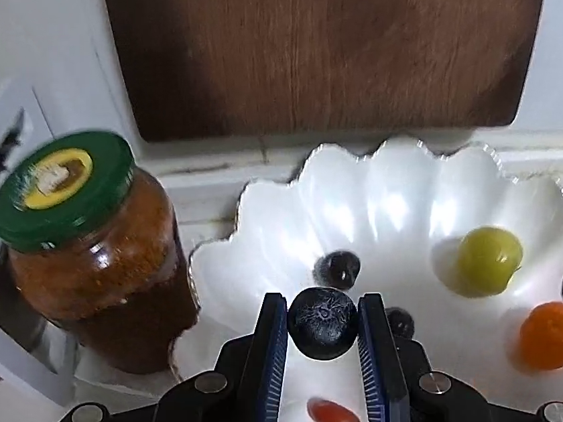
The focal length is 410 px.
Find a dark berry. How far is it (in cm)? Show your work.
Position in the image: (337, 268)
Edge pixels: (315, 264), (358, 274)
Size in the image = sqrt((358 - 315)^2 + (274 - 264)^2) = 44 px
True size: about 3.1 cm
Distance from the camera = focal length * true size / size in the image = 410 * 3.1 / 44 = 28.9 cm
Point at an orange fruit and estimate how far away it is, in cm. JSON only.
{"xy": [551, 335], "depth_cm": 21.5}
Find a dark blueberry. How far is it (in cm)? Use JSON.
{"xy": [324, 332], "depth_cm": 11.2}
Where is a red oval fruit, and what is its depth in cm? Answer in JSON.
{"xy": [334, 417], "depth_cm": 20.9}
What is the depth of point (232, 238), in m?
0.253
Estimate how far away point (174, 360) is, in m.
0.182
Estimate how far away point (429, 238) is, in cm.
31.2
